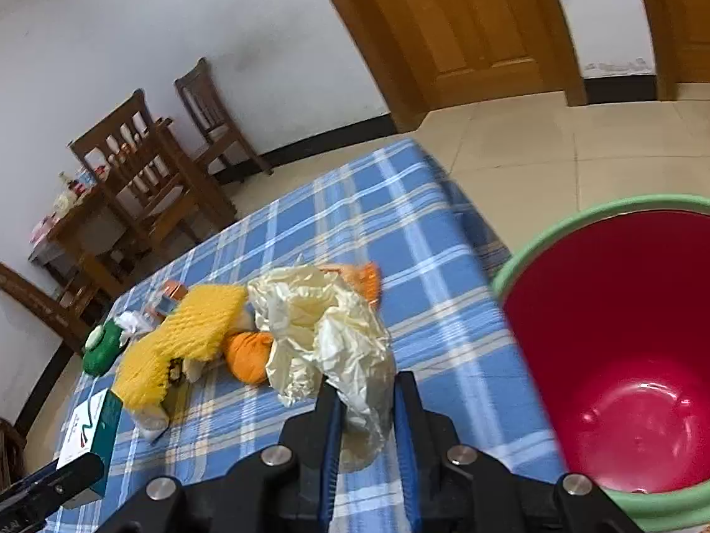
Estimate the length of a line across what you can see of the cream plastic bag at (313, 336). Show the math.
Physical span ≈ 6.9 cm
Endpoints: (267, 272), (386, 437)
Span in pixels = √((386 − 267)² + (437 − 272)²) = 203 px
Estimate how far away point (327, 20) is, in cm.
153.6
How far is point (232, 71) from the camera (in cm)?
194.6
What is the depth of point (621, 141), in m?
1.087
